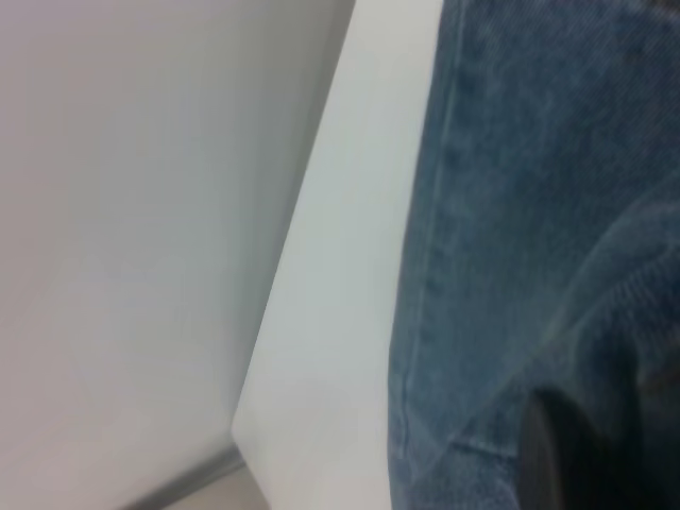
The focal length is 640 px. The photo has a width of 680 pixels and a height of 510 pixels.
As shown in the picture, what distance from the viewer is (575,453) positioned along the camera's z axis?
0.098m

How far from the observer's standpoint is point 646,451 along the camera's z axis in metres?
0.115

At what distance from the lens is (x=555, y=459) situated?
97mm

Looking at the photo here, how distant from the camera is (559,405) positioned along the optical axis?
0.379ft

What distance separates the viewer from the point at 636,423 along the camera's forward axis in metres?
0.118

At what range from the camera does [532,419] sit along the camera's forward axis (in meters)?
0.116

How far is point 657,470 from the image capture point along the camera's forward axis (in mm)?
112

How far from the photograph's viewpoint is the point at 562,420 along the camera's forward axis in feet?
0.356
